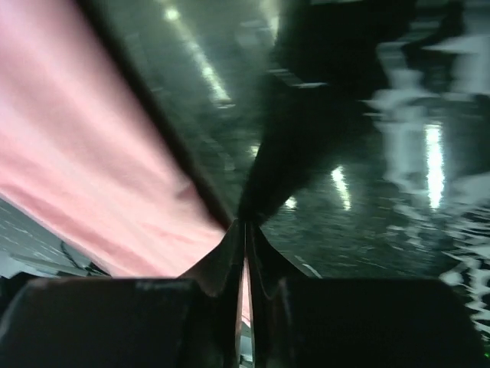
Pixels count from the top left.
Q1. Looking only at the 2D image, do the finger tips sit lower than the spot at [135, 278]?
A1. no

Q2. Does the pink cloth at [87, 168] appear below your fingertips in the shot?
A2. no

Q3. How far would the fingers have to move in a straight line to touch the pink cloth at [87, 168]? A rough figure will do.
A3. 3 inches

